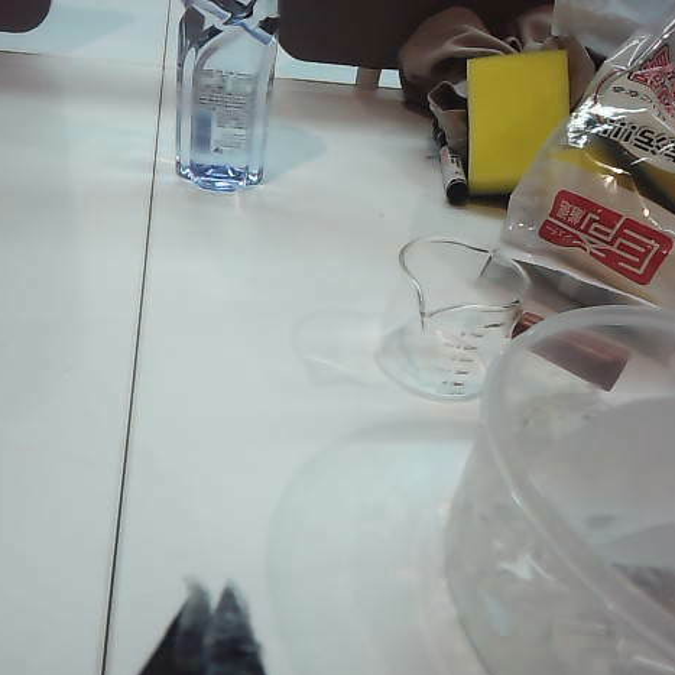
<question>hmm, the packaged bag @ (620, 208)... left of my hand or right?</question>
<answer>right</answer>
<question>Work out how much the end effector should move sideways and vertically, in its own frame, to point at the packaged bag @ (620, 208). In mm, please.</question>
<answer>It's 181 mm to the right and 37 mm down in the gripper's frame.</answer>
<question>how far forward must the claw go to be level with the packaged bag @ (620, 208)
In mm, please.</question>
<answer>Estimated 270 mm.</answer>
